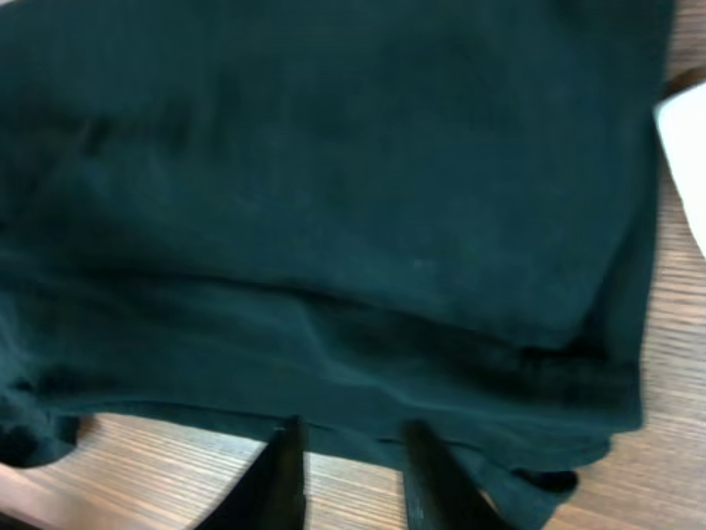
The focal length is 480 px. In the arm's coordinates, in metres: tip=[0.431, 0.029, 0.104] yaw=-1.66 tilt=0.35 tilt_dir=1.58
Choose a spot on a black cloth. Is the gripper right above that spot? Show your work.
Black cloth: pixel (271, 211)
Going straight down, the gripper lands at: (457, 242)
Error right in the picture ~ -0.079 m
Error up in the picture ~ 0.002 m
Picture right, in the arm's axes = (cos(yaw), sin(yaw)) = (cos(-1.66), sin(-1.66)) = (-0.089, -0.996)
Picture up, in the arm's axes = (-sin(yaw), cos(yaw)) = (0.996, -0.089)
Move = error right * picture right + error up * picture up = -0.079 * (-0.089, -0.996) + 0.002 * (0.996, -0.089) = (0.009, 0.079) m
New position = tip + move = (0.431, 0.029) + (0.009, 0.079) = (0.440, 0.108) m
Length of the move = sqrt(0.009**2 + 0.079**2) = 0.080 m
Lined up (within 0.02 m)? 0.080 >= 0.02, so no
